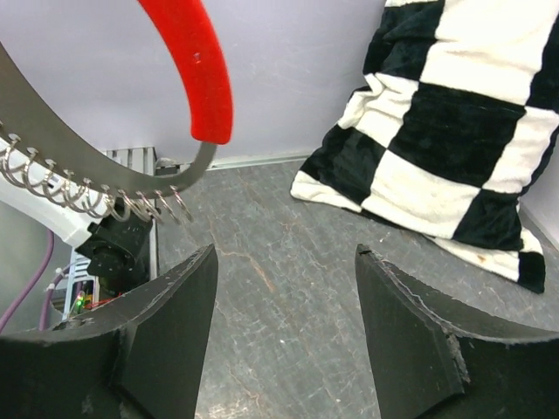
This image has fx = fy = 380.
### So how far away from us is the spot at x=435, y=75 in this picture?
About 55.5 cm.

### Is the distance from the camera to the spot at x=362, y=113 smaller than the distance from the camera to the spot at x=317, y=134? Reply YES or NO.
YES.

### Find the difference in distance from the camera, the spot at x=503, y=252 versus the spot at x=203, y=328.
About 51.7 cm.

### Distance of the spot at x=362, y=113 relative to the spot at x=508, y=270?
About 36.6 cm.

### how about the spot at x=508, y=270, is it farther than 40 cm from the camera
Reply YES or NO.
YES.

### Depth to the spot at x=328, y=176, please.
About 72.3 cm.

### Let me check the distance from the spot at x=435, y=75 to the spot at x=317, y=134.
About 33.1 cm.

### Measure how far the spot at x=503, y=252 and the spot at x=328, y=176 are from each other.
About 33.5 cm.

